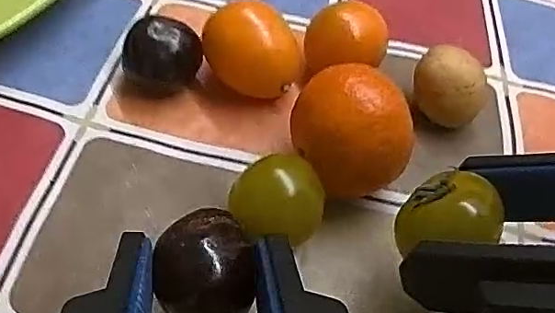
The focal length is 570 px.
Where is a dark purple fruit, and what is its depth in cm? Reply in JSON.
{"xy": [161, 48], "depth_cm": 19.1}
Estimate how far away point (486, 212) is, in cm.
12.4
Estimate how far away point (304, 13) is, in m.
0.24
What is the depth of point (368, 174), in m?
0.15
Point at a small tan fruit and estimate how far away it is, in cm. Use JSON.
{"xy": [451, 89], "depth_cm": 18.1}
